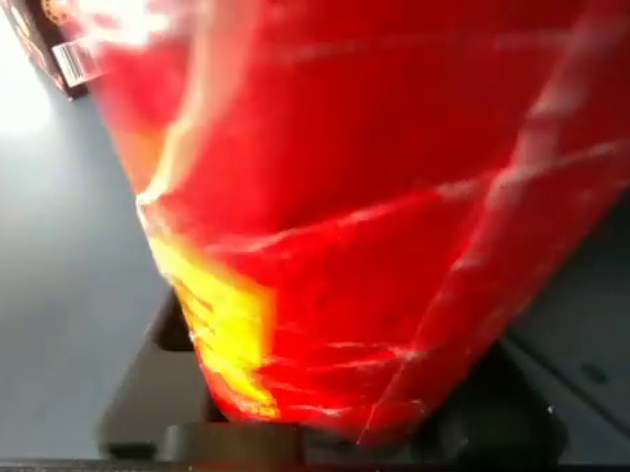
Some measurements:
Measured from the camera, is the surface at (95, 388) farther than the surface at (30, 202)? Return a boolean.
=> False
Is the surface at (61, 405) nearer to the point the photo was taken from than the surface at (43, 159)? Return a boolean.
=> True
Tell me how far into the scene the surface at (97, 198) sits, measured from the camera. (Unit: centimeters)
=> Roughly 25.8 centimeters
